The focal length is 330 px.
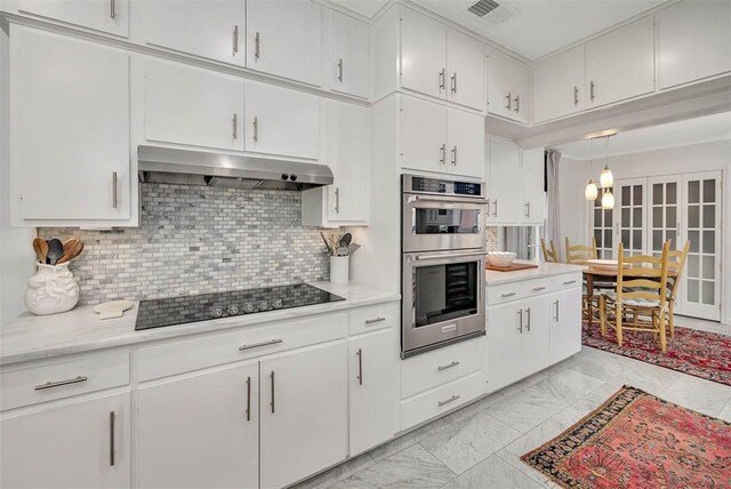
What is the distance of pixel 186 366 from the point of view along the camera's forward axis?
145cm

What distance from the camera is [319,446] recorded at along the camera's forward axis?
5.87ft

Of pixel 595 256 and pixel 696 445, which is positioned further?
pixel 595 256

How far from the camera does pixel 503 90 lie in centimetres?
278

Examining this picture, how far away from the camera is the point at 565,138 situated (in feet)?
10.3

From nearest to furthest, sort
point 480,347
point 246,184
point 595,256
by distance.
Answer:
point 246,184
point 480,347
point 595,256

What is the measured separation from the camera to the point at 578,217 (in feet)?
20.8

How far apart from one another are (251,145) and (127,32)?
0.74 metres

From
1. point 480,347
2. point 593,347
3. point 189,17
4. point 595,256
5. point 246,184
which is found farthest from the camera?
point 595,256

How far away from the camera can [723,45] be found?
6.79 feet

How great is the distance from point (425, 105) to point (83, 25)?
1.85 meters

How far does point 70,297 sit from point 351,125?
1.86 m

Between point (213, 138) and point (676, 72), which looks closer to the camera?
point (213, 138)

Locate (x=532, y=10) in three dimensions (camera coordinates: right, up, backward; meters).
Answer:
(1.17, 1.64, -2.31)

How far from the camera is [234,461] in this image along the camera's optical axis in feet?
5.09

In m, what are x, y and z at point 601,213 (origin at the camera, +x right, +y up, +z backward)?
(4.40, 0.59, -6.14)

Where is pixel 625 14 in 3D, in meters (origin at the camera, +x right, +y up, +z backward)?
(1.87, 1.66, -2.37)

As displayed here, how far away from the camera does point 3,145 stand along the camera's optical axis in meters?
1.58

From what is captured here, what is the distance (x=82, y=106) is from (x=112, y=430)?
143cm

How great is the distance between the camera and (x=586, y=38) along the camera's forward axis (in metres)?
2.68

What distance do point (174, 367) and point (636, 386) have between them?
3.67 m

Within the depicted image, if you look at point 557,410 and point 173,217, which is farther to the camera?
point 557,410

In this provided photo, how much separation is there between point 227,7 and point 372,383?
2.30 meters
